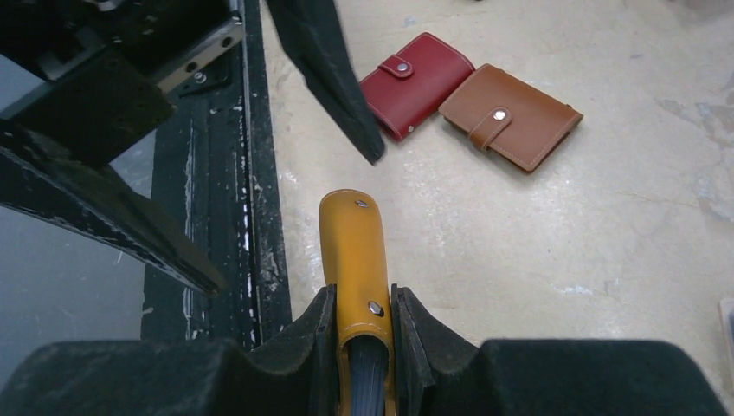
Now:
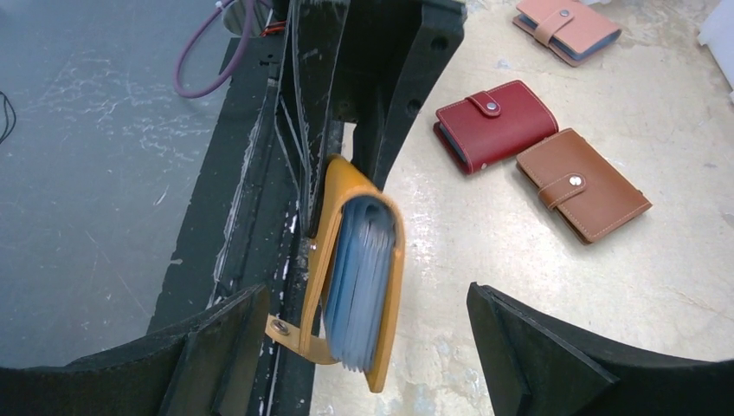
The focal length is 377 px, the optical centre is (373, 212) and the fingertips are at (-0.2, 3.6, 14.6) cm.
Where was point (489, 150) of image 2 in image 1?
[411, 111]
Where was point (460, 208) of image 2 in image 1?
[398, 177]
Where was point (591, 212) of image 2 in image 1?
[523, 141]
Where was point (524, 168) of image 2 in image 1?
[449, 118]
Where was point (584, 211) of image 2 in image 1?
[516, 142]
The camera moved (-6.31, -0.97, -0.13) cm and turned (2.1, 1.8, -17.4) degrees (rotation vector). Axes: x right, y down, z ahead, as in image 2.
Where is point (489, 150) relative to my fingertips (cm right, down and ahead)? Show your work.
Match in image 1: (411, 111)
Lens distortion: small
With the camera's turn undone = (411, 111) rotated by (-2.1, -1.8, 17.4) degrees = (425, 140)
Shift in x = 425 - 489 = -64 px
Pixels from centre = 425 - 373 = 52 px
Depth = (focal length · move right - pixels from centre · move ahead) / shift = (377 · (-6.31) - 52 · (-0.13)) / (-64) = (-2378.87 - (-6.76)) / (-64) = -2372.11 / (-64) = 37.1 cm
Right of the camera = (x - centre x) · depth / focal length = (489 - 373) · 37.1 / 377 = 11.4 cm
Down from the camera = (y - centre y) · depth / focal length = (150 - 212) · 37.1 / 377 = -6.1 cm
From the fingertips = (right, down, depth) - fingertips = (11.4, -6.1, 37.1) - (-0.2, 3.6, 14.6) = (11.6, -9.7, 22.5) cm
Is that point where the fingertips would close? no
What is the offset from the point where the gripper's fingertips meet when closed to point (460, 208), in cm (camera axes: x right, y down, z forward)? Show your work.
Match in image 1: (398, 177)
Lens distortion: small
With the camera's turn undone = (398, 177) rotated by (-2.1, -1.8, 17.4) degrees = (393, 198)
Shift in x = 393 - 460 = -67 px
Pixels from centre = 393 - 373 = 20 px
Depth = (focal length · move right - pixels from centre · move ahead) / shift = (377 · (-6.31) - 20 · (-0.13)) / (-67) = (-2378.87 - (-2.6)) / (-67) = -2376.27 / (-67) = 35.5 cm
Right of the camera = (x - centre x) · depth / focal length = (460 - 373) · 35.5 / 377 = 8.2 cm
Down from the camera = (y - centre y) · depth / focal length = (208 - 212) · 35.5 / 377 = -0.4 cm
From the fingertips = (right, down, depth) - fingertips = (8.2, -0.4, 35.5) - (-0.2, 3.6, 14.6) = (8.4, -4.0, 20.9) cm
Is that point where the fingertips would close? no
